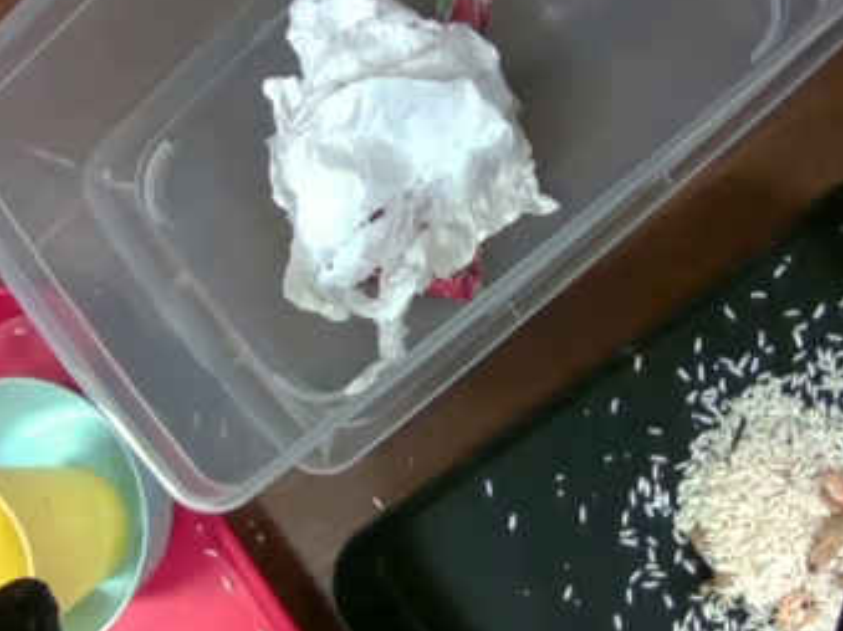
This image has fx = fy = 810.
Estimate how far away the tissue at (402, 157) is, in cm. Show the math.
Actual size ~ 10.0 cm
Endpoints: (279, 206), (515, 113)
Size in pixels = sqrt((515 - 279)**2 + (206 - 113)**2) = 254 px
Depth = focal length * actual size / size in pixels = 810 * 10.0 / 254 = 31.9 cm
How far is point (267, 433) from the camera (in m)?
0.354
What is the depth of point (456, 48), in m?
0.307
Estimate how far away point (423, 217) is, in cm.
32.3
